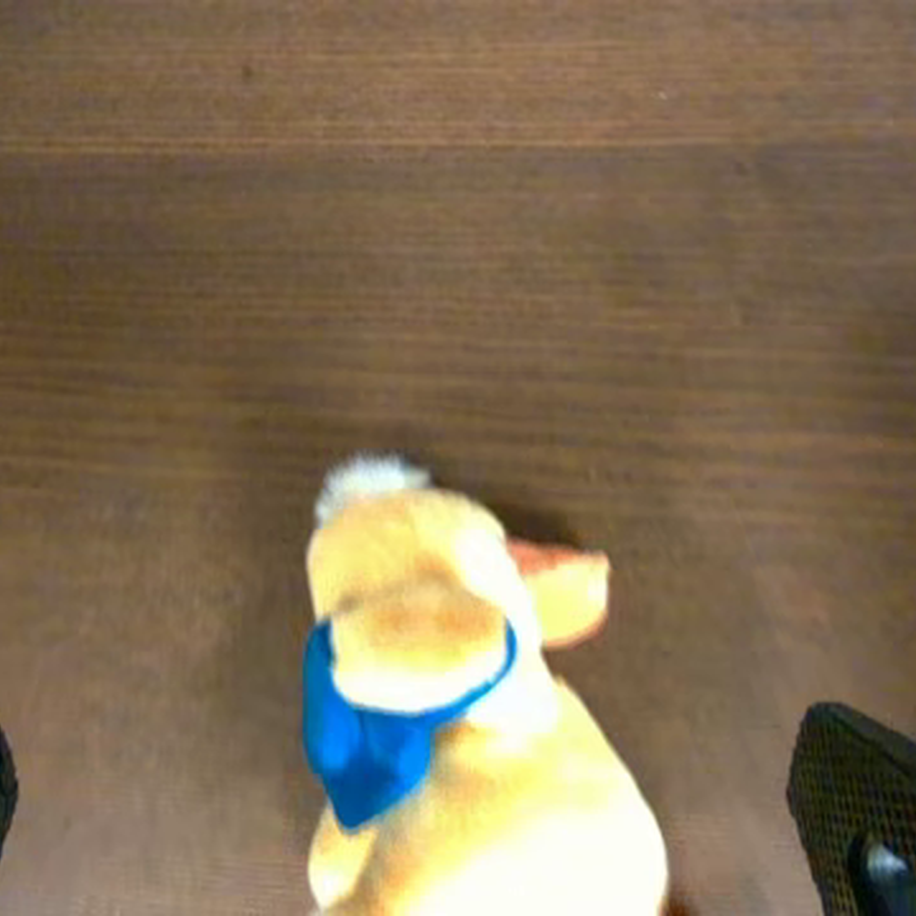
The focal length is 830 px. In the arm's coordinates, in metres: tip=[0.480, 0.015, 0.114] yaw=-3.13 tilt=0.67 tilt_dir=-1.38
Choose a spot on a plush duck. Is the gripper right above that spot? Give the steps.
Plush duck: pixel (487, 818)
Where the gripper would land: (444, 711)
Gap right in the picture ≈ 0.007 m
Gap up in the picture ≈ -0.019 m
Picture right, in the arm's axes = (cos(yaw), sin(yaw)) = (cos(-3.13), sin(-3.13)) = (-1.000, -0.012)
Picture up, in the arm's axes = (-sin(yaw), cos(yaw)) = (0.012, -1.000)
Move = gap right * picture right + gap up * picture up = 0.007 * (-1.000, -0.012) + (-0.019) * (0.012, -1.000) = (-0.007, 0.019) m
Target = tip + move = (0.480, 0.015) + (-0.007, 0.019) = (0.473, 0.034) m
Length of the move = sqrt((-0.007)^2 + 0.019^2) = 0.02025 m
Lined up (within 0.02 m)? 0.02025 >= 0.02, so no
